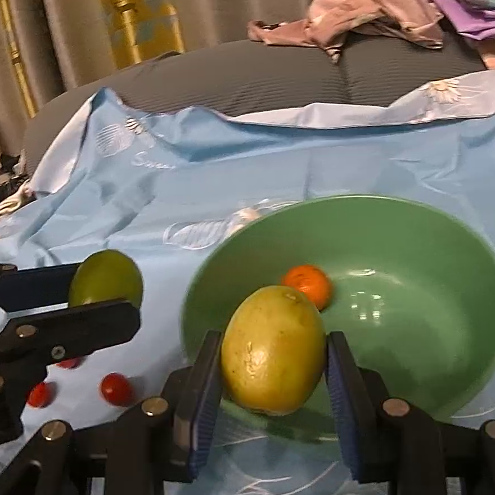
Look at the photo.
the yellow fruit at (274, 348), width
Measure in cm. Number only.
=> 3.3
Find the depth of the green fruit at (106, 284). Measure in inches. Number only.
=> 5.0
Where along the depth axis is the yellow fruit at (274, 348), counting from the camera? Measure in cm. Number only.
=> 9.8
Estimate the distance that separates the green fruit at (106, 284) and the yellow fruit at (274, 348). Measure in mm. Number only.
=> 75
